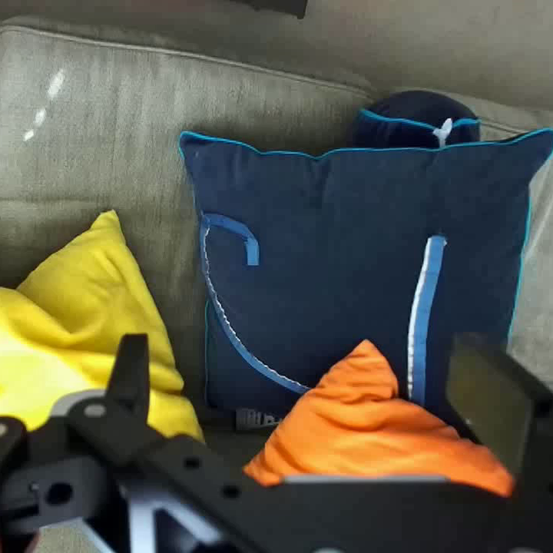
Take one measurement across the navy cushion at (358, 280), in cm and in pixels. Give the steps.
True span ≈ 36.7 cm
Endpoints: (206, 281), (519, 279)
Span in pixels = sqrt((519 - 206)^2 + (281 - 279)^2) = 313 px
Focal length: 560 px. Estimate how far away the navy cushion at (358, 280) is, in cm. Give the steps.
Distance from the camera = focal length * true span / span in pixels = 560 * 36.7 / 313 = 65.7 cm
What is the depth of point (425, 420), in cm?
62.8
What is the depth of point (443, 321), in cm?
61.3
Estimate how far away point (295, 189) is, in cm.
67.0
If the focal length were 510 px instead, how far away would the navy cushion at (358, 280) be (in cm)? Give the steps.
Distance from the camera = focal length * true span / span in pixels = 510 * 36.7 / 313 = 59.8 cm
